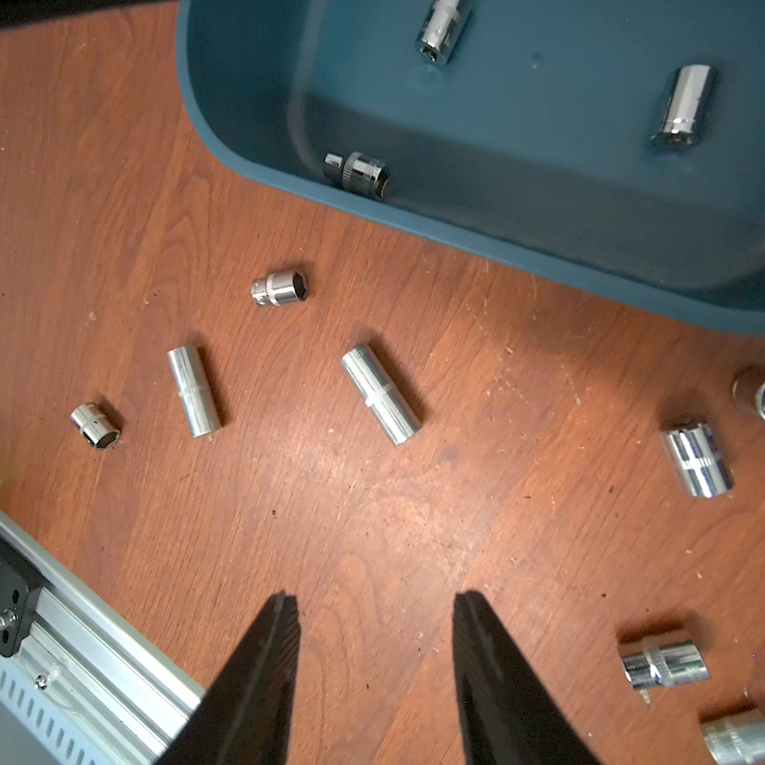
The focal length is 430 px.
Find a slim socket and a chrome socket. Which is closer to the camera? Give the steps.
Slim socket: at (183, 359), depth ≈ 23.7 cm
Chrome socket: at (90, 421), depth ≈ 27.2 cm
Compare the depths: 23.7 < 27.2
Closer: slim socket
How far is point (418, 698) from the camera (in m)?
0.22
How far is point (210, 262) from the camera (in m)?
0.24
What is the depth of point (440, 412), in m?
0.20
